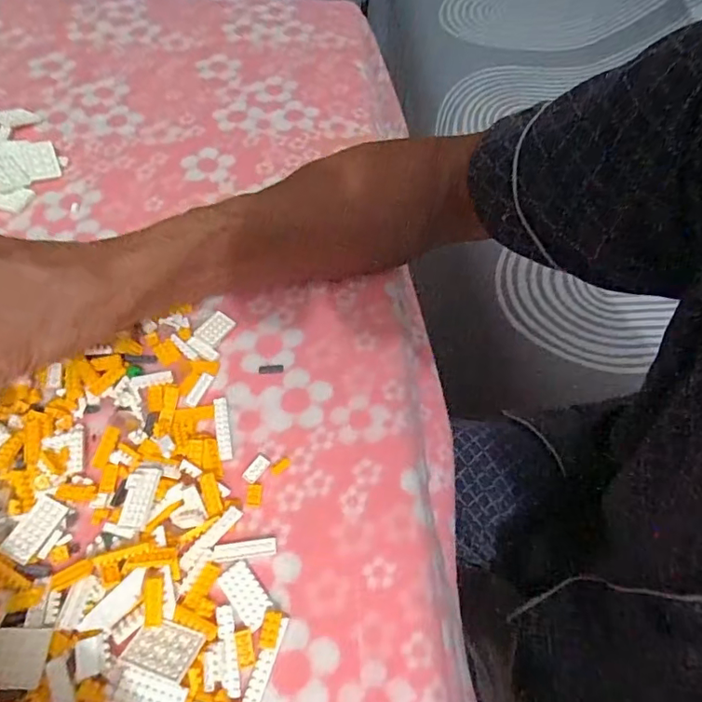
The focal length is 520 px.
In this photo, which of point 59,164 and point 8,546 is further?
point 59,164

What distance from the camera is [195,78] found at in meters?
0.499

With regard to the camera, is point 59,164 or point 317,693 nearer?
point 317,693

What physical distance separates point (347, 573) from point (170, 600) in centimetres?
8.9

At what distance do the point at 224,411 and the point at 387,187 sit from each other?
0.611 feet

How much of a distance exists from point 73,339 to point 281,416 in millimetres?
127

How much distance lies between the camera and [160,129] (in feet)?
1.493

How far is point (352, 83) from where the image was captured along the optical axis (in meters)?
0.508

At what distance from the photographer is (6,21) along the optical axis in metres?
0.522

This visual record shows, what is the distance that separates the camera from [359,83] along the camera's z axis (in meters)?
0.516

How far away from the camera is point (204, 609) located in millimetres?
258

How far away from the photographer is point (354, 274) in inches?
14.85

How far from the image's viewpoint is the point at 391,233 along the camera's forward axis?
0.372m

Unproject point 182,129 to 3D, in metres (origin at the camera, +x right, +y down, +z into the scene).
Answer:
(-0.149, -0.195, 0.458)

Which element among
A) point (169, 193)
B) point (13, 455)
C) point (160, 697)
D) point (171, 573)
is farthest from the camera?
point (169, 193)

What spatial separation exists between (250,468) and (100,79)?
1.358 ft

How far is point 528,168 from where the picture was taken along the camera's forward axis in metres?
0.304

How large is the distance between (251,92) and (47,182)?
0.658ft

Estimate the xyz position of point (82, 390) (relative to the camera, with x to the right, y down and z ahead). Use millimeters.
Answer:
(-163, 24, 316)

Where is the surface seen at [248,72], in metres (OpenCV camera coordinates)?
(-0.100, -0.272, 0.507)

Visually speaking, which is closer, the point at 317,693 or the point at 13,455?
the point at 317,693

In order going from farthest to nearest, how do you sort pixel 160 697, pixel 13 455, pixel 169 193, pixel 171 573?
pixel 169 193
pixel 13 455
pixel 171 573
pixel 160 697

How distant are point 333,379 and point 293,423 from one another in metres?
0.040
